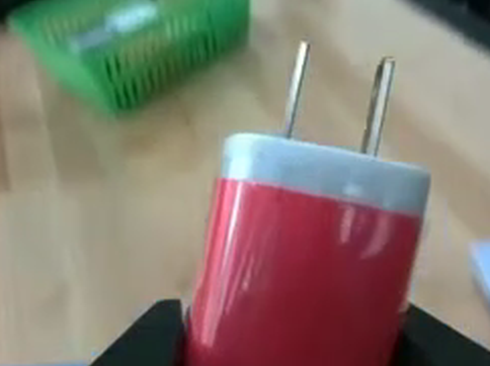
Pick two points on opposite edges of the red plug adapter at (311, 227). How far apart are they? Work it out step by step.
Physical size ≈ 2.8 cm
Edges: (210, 207), (416, 249)
Size in the image = √((416 - 210)² + (249 - 207)²) = 210 px
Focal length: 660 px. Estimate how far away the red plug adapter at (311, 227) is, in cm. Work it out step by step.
Depth = focal length × physical size / size in the image = 660 × 2.8 / 210 = 8.8 cm
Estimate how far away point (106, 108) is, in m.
0.444
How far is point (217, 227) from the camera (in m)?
0.089
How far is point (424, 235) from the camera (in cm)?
30.4
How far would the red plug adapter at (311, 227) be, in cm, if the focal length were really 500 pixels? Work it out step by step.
Depth = focal length × physical size / size in the image = 500 × 2.8 / 210 = 6.7 cm
